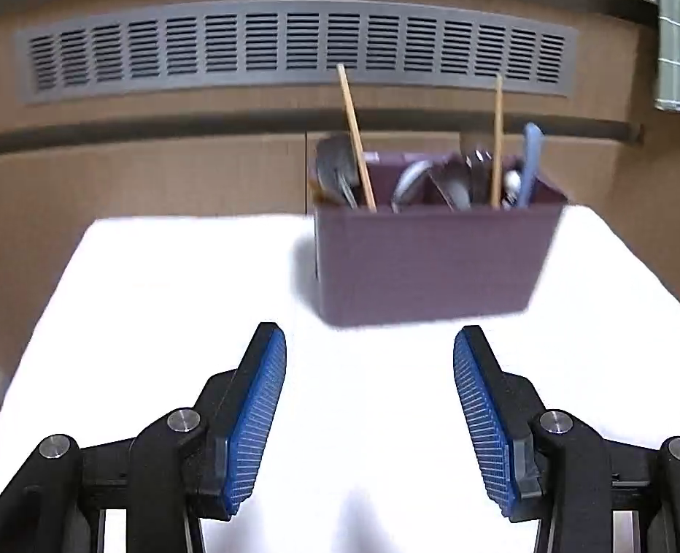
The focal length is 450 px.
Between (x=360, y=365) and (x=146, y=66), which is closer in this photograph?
(x=360, y=365)

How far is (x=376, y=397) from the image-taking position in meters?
0.291

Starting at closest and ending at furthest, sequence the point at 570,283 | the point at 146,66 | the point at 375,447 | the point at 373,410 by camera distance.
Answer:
the point at 375,447 → the point at 373,410 → the point at 146,66 → the point at 570,283

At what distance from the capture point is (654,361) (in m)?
0.300

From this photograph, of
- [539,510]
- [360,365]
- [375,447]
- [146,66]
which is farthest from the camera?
[146,66]

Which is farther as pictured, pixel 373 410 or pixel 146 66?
pixel 146 66

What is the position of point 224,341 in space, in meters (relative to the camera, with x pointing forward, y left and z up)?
(0.323, 0.085, -0.049)

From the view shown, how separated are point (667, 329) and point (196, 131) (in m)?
0.487

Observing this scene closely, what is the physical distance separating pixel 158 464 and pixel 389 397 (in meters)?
0.233

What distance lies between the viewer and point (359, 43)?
37.3 centimetres

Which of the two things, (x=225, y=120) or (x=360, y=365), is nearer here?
(x=360, y=365)

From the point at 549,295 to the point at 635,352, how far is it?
9.7 centimetres

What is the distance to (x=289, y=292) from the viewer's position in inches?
14.63

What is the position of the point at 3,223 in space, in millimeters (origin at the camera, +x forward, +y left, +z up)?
(423, 403, 47)

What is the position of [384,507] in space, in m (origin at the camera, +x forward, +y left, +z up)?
(0.227, -0.022, -0.130)

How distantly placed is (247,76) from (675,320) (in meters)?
0.465

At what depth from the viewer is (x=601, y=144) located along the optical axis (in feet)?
1.540

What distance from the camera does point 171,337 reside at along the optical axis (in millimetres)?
321

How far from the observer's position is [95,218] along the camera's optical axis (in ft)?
1.444

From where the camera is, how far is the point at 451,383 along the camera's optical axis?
300 mm

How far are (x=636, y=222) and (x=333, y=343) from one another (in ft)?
1.664

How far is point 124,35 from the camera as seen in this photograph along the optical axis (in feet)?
1.098

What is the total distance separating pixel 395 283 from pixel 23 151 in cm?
41.5
